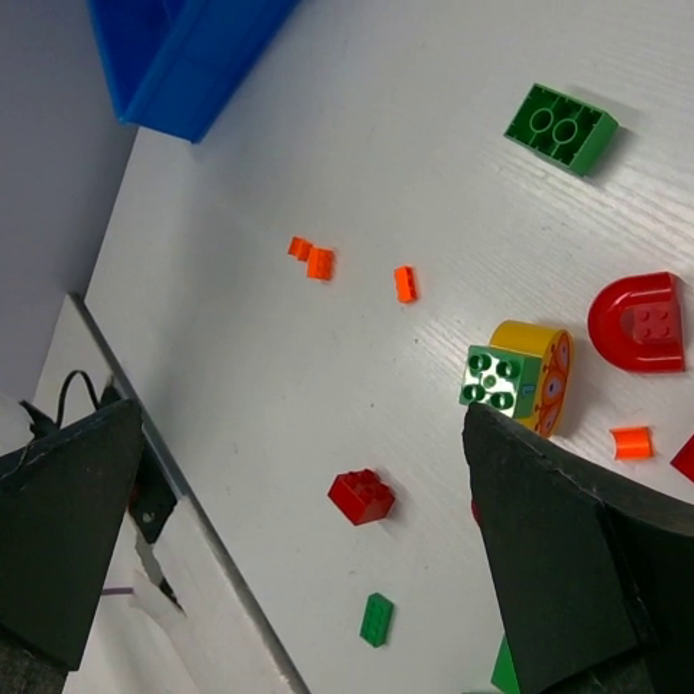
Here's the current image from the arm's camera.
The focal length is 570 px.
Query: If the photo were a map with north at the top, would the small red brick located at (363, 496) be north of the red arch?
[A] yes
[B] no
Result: B
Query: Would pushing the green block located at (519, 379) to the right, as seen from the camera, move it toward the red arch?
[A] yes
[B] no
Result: A
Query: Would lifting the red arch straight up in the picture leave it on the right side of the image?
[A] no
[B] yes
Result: B
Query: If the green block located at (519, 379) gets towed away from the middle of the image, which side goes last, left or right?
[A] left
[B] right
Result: A
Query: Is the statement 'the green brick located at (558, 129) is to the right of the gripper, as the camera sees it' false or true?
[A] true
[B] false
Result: A
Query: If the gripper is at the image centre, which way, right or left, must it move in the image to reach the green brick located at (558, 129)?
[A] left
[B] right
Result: B
